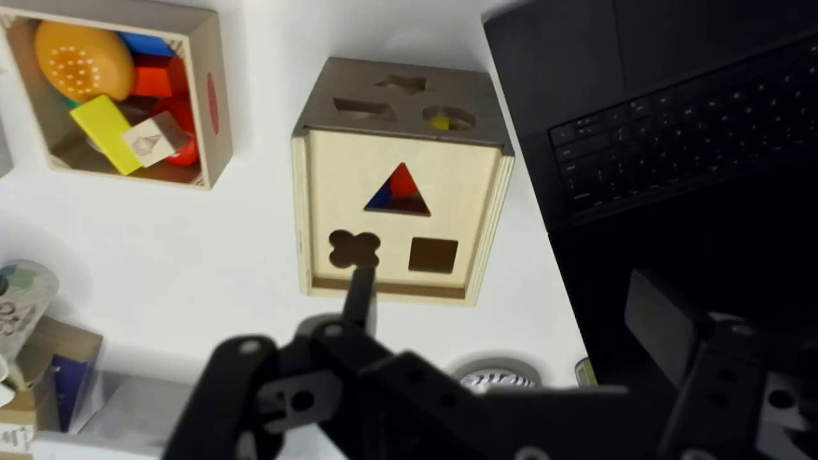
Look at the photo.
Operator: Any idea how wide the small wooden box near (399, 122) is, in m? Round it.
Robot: Around 0.13 metres
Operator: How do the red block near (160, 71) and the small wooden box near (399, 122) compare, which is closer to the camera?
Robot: The small wooden box
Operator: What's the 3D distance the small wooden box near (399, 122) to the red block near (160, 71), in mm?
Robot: Around 209 millimetres
